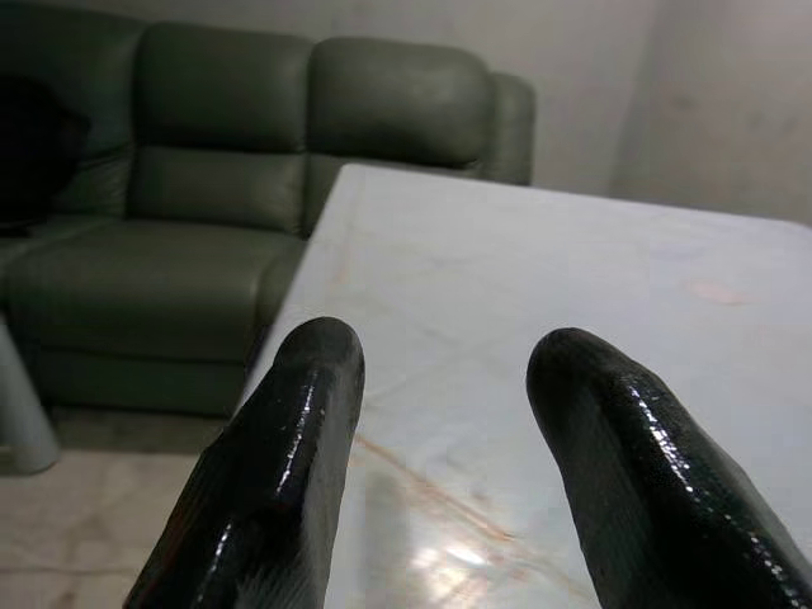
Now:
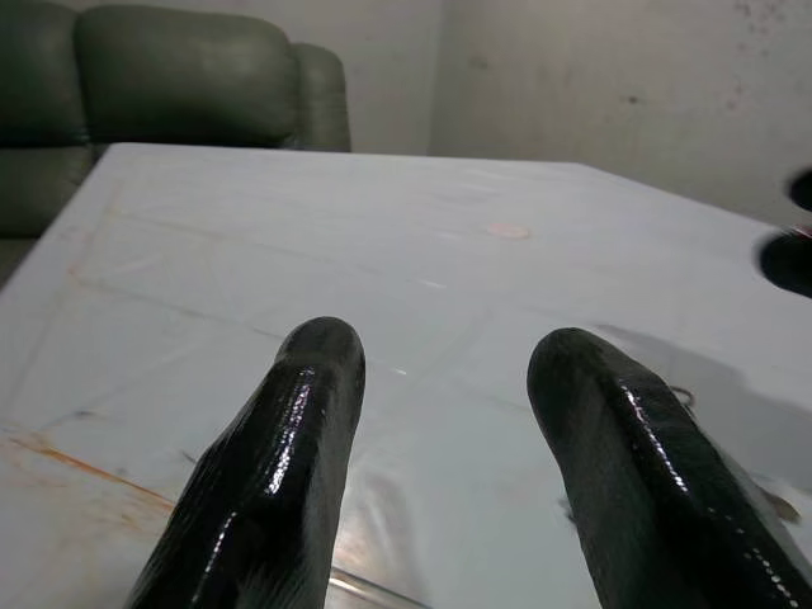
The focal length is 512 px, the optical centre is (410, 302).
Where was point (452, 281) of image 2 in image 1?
[662, 338]
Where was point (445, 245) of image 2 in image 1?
[651, 300]
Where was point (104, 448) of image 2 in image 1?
[390, 437]
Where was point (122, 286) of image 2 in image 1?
[375, 298]
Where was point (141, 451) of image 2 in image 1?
[417, 446]
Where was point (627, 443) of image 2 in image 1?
on the gripper
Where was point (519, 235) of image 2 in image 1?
[728, 299]
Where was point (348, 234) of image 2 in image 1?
[556, 275]
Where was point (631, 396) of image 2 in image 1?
on the gripper
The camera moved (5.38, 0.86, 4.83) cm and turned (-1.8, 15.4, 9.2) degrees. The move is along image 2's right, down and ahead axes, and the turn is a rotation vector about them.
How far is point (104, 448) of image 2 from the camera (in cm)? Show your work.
Same point in image 1: (390, 437)
Lens distortion: small
Without the rotation = (390, 437) rotated by (1.8, -15.4, -9.2) degrees = (271, 438)
Disparity in x = 271 - 104 = 167 px
Pixels from centre = 271 - 410 = -139 px
Depth = (focal length * move right - pixels from centre * move ahead) / disparity = (512 * 5.38 - (-139) * 4.83) / 167 = (2754.56 - (-671.37)) / 167 = 3425.93 / 167 = 20.5 cm
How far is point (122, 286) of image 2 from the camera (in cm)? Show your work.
Same point in image 1: (375, 298)
Lens distortion: small
Without the rotation = (375, 298) rotated by (1.8, -15.4, -9.2) degrees = (230, 299)
Disparity in x = 230 - 122 = 108 px
Pixels from centre = 230 - 410 = -180 px
Depth = (focal length * move right - pixels from centre * move ahead) / disparity = (512 * 5.38 - (-180) * 4.83) / 108 = (2754.56 - (-869.4)) / 108 = 3623.96 / 108 = 33.6 cm
